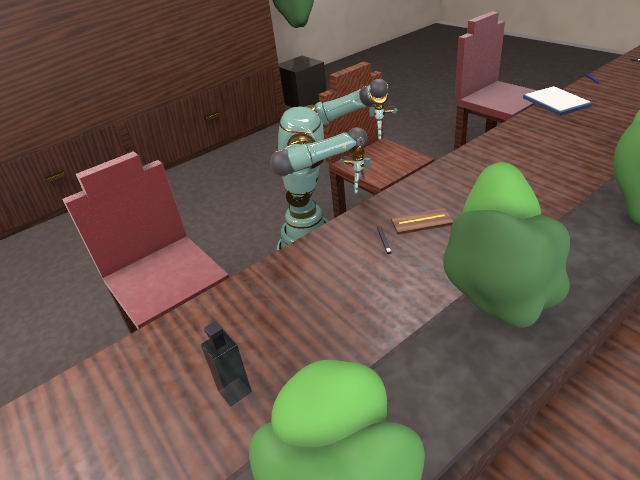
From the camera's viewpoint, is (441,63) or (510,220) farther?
(441,63)

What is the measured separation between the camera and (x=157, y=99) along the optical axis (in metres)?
3.820

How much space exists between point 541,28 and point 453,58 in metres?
1.178

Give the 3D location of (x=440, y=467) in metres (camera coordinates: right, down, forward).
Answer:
(0.251, 0.474, 1.026)

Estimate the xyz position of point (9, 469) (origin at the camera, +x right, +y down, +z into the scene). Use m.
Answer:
(-0.792, 0.586, 1.256)

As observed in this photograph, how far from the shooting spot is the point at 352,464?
69.3cm

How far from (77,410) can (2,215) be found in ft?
8.755

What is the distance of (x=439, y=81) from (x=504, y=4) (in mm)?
1831

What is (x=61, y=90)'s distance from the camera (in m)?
3.372

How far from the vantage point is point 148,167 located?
2.223 metres

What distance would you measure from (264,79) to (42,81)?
5.755 ft

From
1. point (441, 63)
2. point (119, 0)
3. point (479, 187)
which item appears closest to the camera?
point (479, 187)

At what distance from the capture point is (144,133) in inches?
151.53

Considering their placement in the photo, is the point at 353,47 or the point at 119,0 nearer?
the point at 119,0

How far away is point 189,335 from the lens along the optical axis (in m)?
1.559

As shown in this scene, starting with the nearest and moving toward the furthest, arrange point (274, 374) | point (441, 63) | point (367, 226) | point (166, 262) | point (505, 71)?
point (274, 374) → point (367, 226) → point (166, 262) → point (505, 71) → point (441, 63)

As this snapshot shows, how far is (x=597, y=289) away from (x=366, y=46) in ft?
17.682

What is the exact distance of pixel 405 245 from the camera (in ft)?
5.913

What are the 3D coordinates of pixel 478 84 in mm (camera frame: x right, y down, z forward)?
(1138, -1116, 3534)

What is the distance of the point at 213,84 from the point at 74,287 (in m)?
1.989

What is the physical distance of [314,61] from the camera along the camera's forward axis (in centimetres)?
477.9

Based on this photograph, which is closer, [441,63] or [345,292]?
[345,292]

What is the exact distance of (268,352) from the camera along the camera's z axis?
4.828 ft
